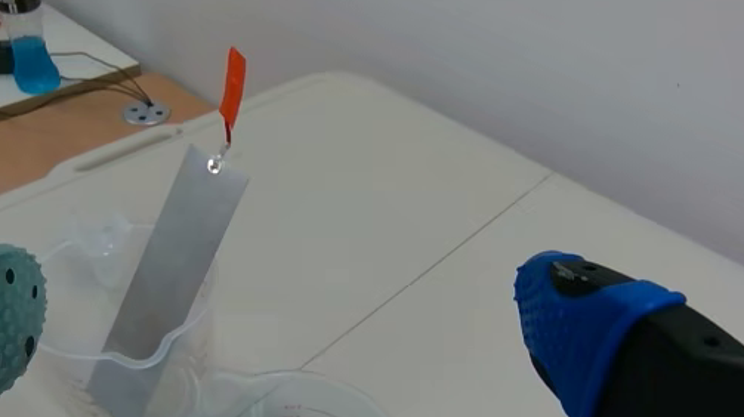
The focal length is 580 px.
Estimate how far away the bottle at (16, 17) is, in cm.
86.3
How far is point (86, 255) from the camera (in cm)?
30.9
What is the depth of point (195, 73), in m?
0.986
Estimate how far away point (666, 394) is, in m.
0.076
